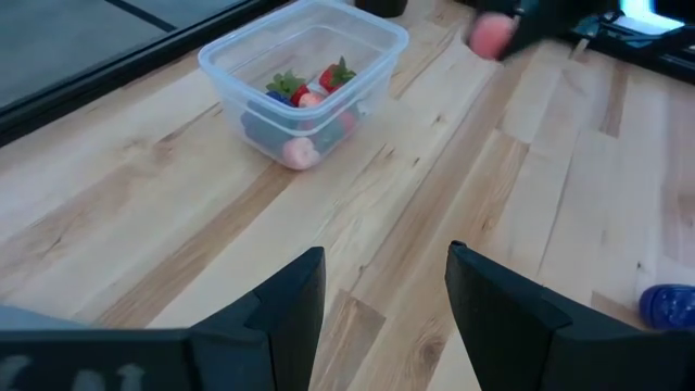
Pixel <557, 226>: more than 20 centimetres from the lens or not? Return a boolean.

True

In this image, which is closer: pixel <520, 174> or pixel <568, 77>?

Pixel <520, 174>

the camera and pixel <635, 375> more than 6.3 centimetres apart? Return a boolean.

False

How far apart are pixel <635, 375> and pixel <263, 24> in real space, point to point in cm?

~34.5 centimetres

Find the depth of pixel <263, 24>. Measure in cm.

~31.4 centimetres

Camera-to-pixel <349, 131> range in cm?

~34.6 centimetres

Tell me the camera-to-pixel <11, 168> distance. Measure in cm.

~29.0 centimetres

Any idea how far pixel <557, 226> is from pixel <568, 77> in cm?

~28.0 centimetres

